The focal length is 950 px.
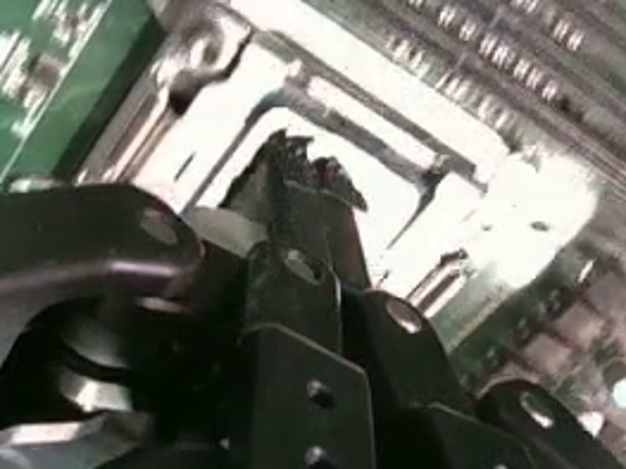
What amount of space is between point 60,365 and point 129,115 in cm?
8.7

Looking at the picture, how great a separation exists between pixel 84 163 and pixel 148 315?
0.090 meters

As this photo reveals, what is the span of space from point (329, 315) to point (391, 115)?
83 millimetres

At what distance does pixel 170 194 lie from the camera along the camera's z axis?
0.192 meters

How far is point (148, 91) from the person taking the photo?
0.590 ft

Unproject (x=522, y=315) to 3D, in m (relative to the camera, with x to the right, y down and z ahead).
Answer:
(0.048, 0.019, 0.222)

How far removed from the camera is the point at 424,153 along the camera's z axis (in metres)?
0.195

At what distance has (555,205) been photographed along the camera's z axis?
205 millimetres

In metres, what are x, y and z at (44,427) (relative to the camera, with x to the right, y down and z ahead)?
(-0.030, 0.021, 0.102)

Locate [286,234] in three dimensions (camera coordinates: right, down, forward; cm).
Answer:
(-0.4, 0.0, 13.6)

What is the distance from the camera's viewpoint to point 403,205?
0.645ft

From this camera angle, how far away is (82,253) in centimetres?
9.8

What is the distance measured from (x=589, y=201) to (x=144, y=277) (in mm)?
128

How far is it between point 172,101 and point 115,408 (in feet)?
0.291

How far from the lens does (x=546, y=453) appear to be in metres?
0.112

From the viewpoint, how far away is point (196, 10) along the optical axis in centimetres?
17.3

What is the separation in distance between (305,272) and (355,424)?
1.56 inches

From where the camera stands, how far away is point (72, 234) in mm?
100
